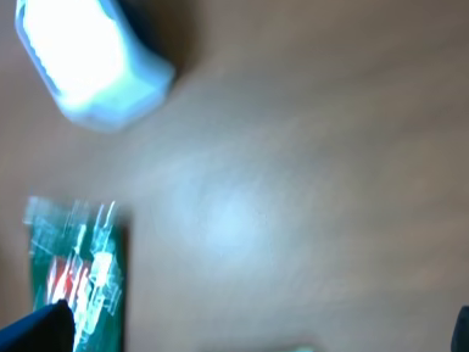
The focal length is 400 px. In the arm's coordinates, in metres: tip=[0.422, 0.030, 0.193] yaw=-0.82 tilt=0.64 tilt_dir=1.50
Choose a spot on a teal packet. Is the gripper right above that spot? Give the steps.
Teal packet: at (76, 246)
Where the gripper would land: (397, 234)
Error right in the picture ≈ -0.324 m
Error up in the picture ≈ -0.030 m
Picture right, in the arm's axes = (cos(yaw), sin(yaw)) = (cos(-0.82), sin(-0.82)) = (0.682, -0.731)
Picture up, in the arm's axes = (-sin(yaw), cos(yaw)) = (0.731, 0.682)
Move = error right * picture right + error up * picture up = -0.324 * (0.682, -0.731) + (-0.030) * (0.731, 0.682) = (-0.243, 0.216) m
Goal = tip + move = (0.422, 0.030) + (-0.243, 0.216) = (0.179, 0.246) m
Distance to move = sqrt((-0.243)^2 + 0.216^2) = 0.325 m
Lined up (within 0.02 m)? 0.325 >= 0.02, so no
